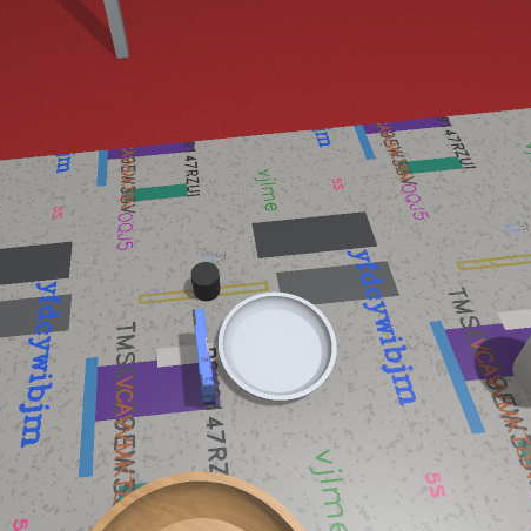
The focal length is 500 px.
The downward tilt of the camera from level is 56 deg.
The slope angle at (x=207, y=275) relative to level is 0 deg.
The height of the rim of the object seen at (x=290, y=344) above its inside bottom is 10 mm.
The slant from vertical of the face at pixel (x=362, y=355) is 90 deg.
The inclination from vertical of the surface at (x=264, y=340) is 90 deg.
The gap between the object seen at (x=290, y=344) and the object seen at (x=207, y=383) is 6 mm.
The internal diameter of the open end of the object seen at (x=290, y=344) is 72 mm.
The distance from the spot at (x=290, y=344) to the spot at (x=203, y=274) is 78 mm.
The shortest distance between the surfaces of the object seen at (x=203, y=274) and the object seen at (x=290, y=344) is 21 mm.
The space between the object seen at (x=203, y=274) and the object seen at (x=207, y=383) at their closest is 28 mm.
